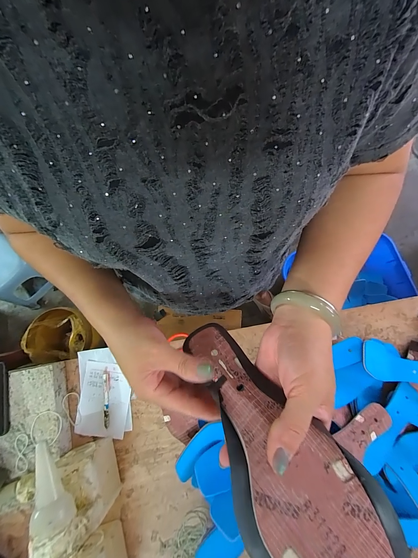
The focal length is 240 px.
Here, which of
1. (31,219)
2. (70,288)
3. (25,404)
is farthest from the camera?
(25,404)

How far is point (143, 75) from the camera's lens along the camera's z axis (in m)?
0.131

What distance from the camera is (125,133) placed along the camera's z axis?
14.5 centimetres

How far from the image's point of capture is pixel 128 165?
0.508 feet

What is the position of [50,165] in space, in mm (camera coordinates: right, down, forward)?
(-102, -73, 153)

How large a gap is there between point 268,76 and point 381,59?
0.058 meters

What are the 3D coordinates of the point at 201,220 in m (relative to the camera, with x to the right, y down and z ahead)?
(-0.006, -0.046, 0.188)

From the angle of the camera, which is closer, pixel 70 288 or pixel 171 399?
pixel 171 399

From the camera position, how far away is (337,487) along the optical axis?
0.175m

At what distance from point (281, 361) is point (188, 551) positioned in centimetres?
66.2

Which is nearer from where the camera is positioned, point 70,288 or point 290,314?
point 290,314

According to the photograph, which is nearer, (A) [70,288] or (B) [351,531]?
(B) [351,531]

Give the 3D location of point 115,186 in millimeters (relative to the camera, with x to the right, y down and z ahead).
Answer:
(-64, -63, 161)

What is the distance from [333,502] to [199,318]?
0.753 meters

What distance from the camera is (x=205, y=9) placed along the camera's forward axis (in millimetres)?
112

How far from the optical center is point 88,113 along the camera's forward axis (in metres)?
0.138

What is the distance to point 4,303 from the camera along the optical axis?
136.0cm

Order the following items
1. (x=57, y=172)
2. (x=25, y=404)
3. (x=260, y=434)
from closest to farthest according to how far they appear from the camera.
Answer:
(x=57, y=172), (x=260, y=434), (x=25, y=404)

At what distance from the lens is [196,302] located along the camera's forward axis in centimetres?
34.2

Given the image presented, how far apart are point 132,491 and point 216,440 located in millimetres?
253

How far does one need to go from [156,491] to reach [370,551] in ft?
1.908

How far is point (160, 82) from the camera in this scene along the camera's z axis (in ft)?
0.438

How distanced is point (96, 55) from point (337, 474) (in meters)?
0.315
